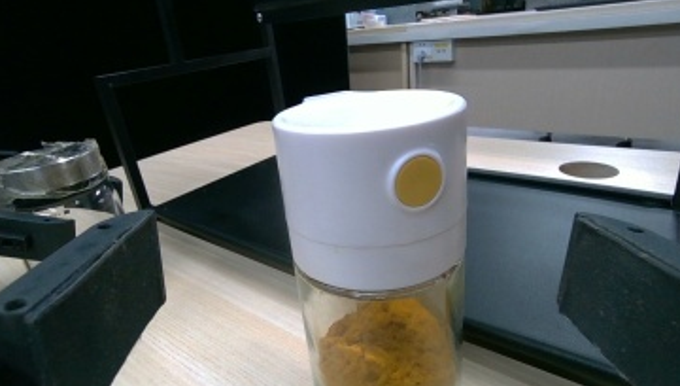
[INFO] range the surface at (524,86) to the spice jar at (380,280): 65.7 inches
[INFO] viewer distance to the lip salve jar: Not in view
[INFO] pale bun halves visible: False
